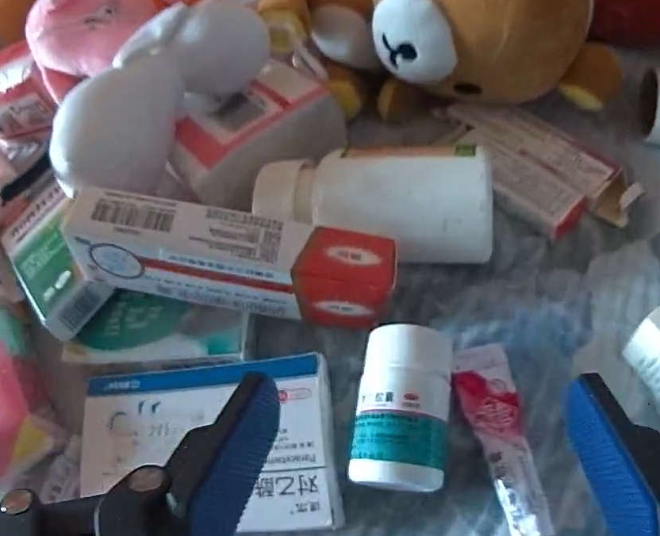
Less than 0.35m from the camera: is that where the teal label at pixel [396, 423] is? yes
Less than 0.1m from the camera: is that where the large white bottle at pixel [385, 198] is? no
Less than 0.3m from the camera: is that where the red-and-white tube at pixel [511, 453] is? yes
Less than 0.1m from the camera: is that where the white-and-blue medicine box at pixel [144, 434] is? no
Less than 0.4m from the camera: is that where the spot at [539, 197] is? yes
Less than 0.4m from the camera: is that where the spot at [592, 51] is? yes
